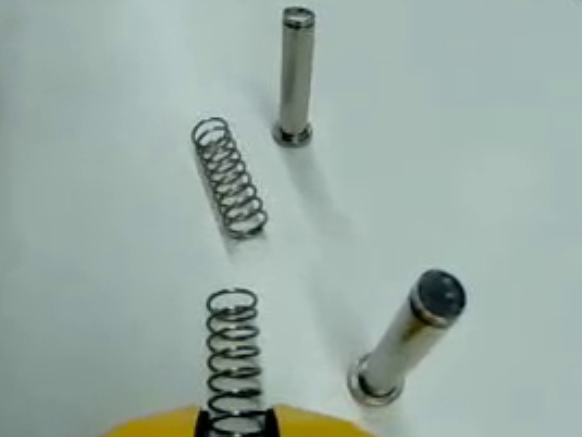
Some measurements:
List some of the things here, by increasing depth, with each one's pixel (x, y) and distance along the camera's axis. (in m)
silver metal pin: [437, 298], 0.080 m
silver metal pin: [298, 22], 0.147 m

